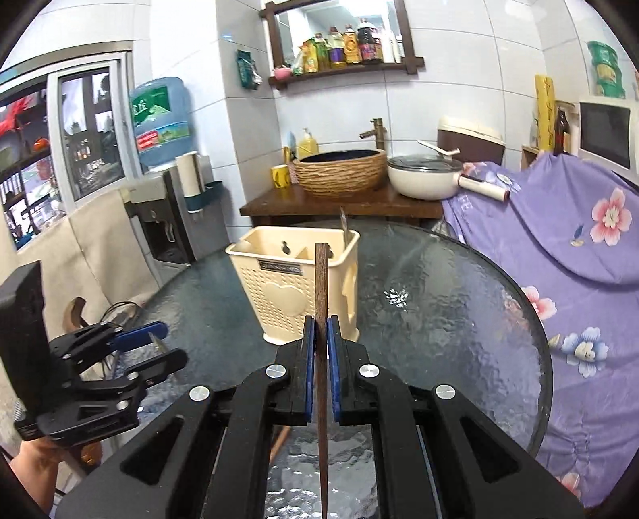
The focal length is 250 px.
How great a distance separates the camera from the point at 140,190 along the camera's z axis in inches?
32.55

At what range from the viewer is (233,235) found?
1168mm

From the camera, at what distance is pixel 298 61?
90.2 centimetres

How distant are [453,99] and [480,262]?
89.4 cm

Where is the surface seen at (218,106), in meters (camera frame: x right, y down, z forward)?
(-0.425, -0.641, 0.835)

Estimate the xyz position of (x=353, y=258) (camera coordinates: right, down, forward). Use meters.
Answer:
(0.035, -0.001, 0.259)

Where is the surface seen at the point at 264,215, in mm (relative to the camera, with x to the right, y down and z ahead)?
(-229, -183, 1001)

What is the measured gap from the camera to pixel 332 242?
29.2cm

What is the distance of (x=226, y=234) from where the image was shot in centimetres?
117.2

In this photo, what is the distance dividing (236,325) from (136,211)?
0.950 meters

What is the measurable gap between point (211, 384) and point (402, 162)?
829 mm

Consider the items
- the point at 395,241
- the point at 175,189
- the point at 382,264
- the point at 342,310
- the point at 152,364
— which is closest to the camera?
the point at 152,364

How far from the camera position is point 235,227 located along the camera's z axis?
3.737 feet

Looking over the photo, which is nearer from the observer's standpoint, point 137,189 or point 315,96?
point 137,189

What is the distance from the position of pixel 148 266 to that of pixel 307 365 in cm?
129.3

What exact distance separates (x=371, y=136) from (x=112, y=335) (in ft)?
3.991

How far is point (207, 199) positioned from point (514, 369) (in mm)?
1046

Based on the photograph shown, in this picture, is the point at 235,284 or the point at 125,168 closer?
the point at 235,284

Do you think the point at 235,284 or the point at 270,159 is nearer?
the point at 235,284

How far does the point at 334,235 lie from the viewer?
286 millimetres

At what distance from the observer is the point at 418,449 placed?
41 mm

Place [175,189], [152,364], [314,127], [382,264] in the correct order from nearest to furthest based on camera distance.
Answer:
[152,364]
[382,264]
[175,189]
[314,127]

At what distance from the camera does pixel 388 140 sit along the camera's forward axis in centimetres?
106.8
